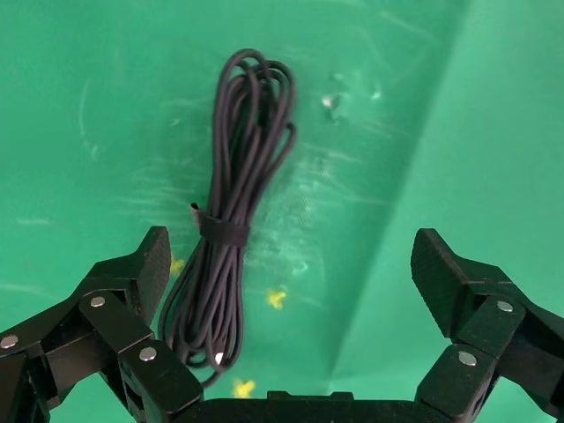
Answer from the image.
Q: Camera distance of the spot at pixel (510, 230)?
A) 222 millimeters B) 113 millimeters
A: A)
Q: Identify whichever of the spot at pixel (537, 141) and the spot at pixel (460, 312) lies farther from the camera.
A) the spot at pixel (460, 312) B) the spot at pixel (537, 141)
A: B)
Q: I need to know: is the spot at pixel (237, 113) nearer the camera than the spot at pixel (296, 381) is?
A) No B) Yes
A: B)
